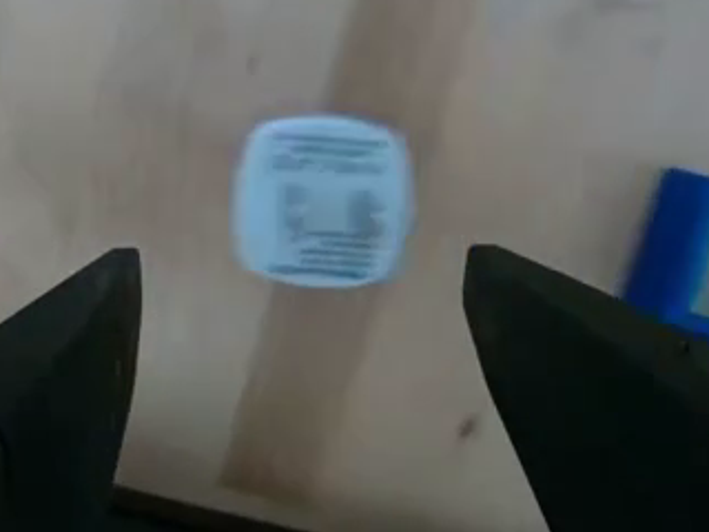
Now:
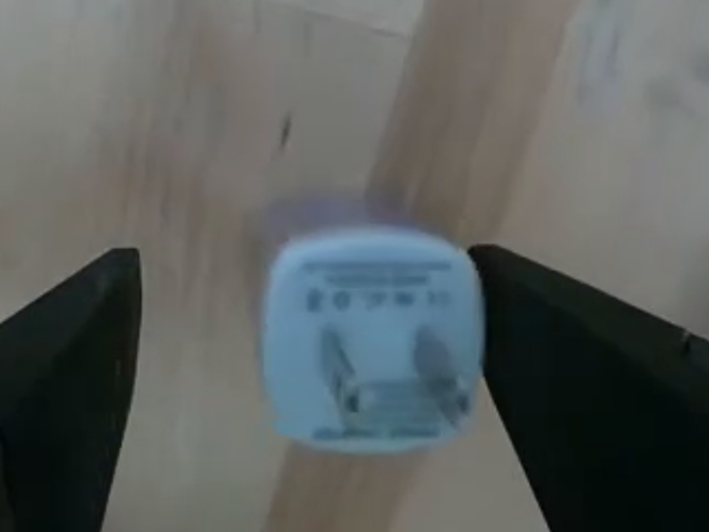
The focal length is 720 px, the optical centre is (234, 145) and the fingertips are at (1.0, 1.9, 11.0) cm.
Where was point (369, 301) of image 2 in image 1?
[321, 168]
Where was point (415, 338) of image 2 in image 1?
[358, 197]
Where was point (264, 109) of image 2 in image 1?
[237, 40]
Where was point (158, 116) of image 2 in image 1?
[152, 51]
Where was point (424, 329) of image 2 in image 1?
[365, 193]
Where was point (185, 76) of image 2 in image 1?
[173, 16]
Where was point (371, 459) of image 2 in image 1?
[327, 296]
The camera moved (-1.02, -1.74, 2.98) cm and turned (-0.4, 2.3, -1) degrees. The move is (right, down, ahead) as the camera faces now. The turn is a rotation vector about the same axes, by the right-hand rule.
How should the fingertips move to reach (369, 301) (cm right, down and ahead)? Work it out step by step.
In image 1: (321, 168)
Lens distortion: small
With the camera's turn undone = (321, 168) rotated by (0.4, -2.3, 1) degrees = (291, 164)
Shift in y = 164 − 301 = -137 px
Pixels from centre = 164 − 145 = 19 px
Depth = (focal length × move down − pixels from centre × move ahead) / shift = (720 × (-1.74) − 19 × 2.98) / (-137) = (-1252.8 − 56.62) / (-137) = -1309.42 / (-137) = 9.6 cm
Right of the camera = (x − centre x) × depth / focal length = (369 − 234) × 9.6 / 720 = 1.8 cm
Down from the camera = (y − centre y) × depth / focal length = (301 − 145) × 9.6 / 720 = 2.1 cm
From the fingertips = (right, down, depth) − fingertips = (1.8, 2.1, 9.6) − (1.0, 1.9, 11.0) = (0.8, 0.2, -1.4) cm
Between the fingers? yes
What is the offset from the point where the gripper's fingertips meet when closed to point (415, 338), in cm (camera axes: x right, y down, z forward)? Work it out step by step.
In image 1: (358, 197)
Lens distortion: small
With the camera's turn undone = (358, 197) rotated by (0.4, -2.3, 1) degrees = (328, 194)
Shift in y = 194 − 338 = -144 px
Pixels from centre = 194 − 145 = 49 px
Depth = (focal length × move down − pixels from centre × move ahead) / shift = (720 × (-1.74) − 49 × 2.98) / (-144) = (-1252.8 − 146.02) / (-144) = -1398.82 / (-144) = 9.7 cm
Right of the camera = (x − centre x) × depth / focal length = (415 − 234) × 9.7 / 720 = 2.4 cm
Down from the camera = (y − centre y) × depth / focal length = (338 − 145) × 9.7 / 720 = 2.6 cm
From the fingertips = (right, down, depth) − fingertips = (2.4, 2.6, 9.7) − (1.0, 1.9, 11.0) = (1.4, 0.7, -1.3) cm
Between the fingers? yes
